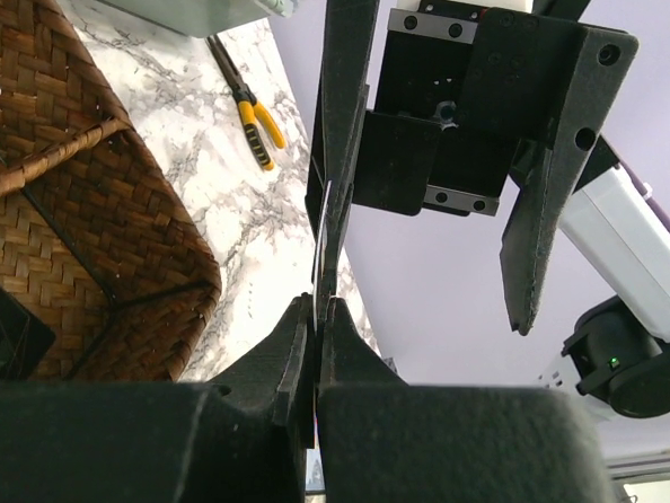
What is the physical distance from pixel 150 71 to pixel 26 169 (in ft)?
0.87

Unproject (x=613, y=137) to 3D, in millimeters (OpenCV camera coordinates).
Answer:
(430, -177, 672)

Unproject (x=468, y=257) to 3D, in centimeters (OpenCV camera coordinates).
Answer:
(23.9, 1.1, 78.8)

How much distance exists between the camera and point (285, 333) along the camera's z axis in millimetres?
105

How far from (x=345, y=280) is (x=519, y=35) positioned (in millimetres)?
593

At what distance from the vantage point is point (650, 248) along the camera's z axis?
0.32 meters

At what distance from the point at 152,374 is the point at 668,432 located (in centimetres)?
92.8

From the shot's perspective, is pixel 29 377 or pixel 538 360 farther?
pixel 538 360

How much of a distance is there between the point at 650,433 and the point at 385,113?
2.881 ft

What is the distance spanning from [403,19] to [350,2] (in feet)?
0.09

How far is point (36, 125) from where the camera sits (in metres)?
0.21

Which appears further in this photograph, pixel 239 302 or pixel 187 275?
pixel 239 302

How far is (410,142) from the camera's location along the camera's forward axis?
0.21m

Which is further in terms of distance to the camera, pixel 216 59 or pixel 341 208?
pixel 216 59

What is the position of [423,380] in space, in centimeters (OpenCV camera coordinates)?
(17.6, 25.6, 87.5)

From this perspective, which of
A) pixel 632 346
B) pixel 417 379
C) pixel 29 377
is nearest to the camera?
pixel 29 377

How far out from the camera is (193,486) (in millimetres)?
33

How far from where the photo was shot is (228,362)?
366mm

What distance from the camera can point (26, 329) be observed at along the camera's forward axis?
0.21 m

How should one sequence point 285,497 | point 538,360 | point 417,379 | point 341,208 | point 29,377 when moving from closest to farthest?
point 285,497 → point 341,208 → point 29,377 → point 538,360 → point 417,379

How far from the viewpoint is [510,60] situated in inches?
7.41

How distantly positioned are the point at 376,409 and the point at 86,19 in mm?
378

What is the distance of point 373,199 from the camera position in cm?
23.1
